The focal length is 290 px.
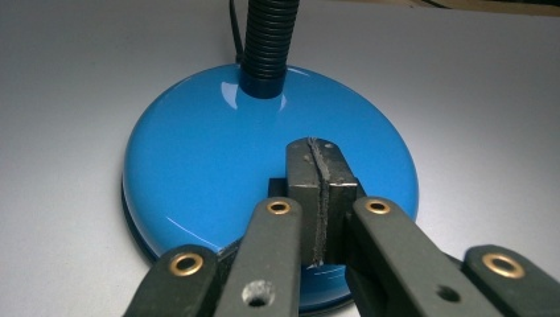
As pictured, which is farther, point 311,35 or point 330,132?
point 311,35

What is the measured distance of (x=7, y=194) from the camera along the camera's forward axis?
0.403 feet

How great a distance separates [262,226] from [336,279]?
52 millimetres

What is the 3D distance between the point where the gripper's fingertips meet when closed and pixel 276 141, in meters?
0.025

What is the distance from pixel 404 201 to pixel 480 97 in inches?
6.64

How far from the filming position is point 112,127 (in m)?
0.155

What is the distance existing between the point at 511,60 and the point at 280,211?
1.112 feet

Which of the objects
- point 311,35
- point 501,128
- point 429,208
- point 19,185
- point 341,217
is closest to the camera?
point 341,217

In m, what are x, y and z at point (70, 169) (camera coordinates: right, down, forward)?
(-0.099, 0.005, 0.135)

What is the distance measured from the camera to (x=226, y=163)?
0.393ft

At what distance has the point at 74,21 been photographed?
217 millimetres

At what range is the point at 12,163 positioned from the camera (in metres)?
0.133

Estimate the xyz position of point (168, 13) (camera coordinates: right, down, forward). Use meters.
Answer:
(-0.096, -0.125, 0.246)

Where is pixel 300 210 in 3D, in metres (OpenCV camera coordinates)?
(0.005, 0.013, 0.069)

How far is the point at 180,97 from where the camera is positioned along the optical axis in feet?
0.463

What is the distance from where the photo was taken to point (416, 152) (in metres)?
0.179

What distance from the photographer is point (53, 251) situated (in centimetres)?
11.1

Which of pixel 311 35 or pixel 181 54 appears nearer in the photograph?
pixel 181 54

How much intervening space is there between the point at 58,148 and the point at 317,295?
14.1cm

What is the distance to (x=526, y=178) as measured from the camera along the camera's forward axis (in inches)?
6.96

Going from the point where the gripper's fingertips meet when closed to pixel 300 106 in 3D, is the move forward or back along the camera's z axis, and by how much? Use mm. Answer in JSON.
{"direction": "forward", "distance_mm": 39}

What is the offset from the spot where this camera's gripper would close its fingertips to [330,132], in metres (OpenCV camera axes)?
(0.015, -0.015, 0.028)

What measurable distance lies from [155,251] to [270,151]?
0.197 ft

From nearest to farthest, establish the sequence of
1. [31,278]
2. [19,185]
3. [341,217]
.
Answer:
[341,217] < [31,278] < [19,185]

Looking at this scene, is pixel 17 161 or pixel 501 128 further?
pixel 501 128

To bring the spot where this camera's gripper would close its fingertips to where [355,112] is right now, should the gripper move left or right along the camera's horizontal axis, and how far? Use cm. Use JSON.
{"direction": "right", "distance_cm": 3.1}

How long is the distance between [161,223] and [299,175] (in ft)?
0.184
